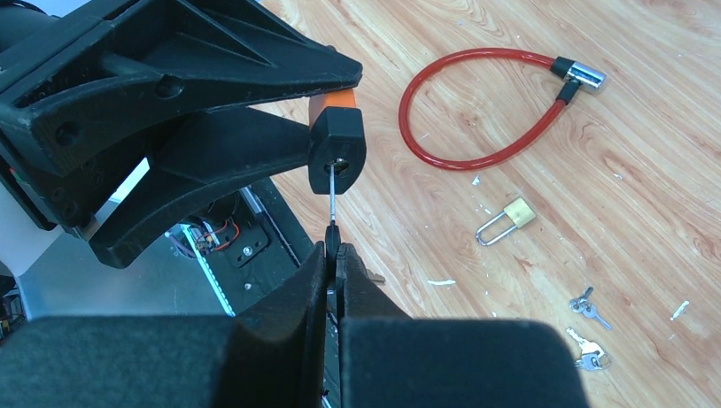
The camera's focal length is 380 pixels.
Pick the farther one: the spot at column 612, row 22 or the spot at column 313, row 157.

That's the spot at column 612, row 22.

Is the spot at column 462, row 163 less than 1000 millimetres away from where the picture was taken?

yes

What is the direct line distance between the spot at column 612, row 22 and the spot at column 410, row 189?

That's roughly 330 millimetres.

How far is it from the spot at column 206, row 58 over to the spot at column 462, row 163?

approx 401 millimetres

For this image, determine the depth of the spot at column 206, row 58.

Looks like 145 millimetres.

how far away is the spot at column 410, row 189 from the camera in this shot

516 millimetres.

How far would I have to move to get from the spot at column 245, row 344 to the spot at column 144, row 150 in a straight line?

Roughly 155 millimetres.

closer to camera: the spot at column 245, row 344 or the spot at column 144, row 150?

The spot at column 245, row 344 is closer.

